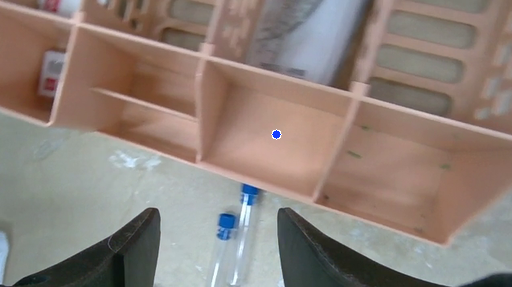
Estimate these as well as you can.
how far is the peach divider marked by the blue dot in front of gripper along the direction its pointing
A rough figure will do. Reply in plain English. The peach divider marked by the blue dot is 0.09 m ahead.
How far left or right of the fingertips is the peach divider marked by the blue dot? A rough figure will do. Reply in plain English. Around 0.04 m to the right.
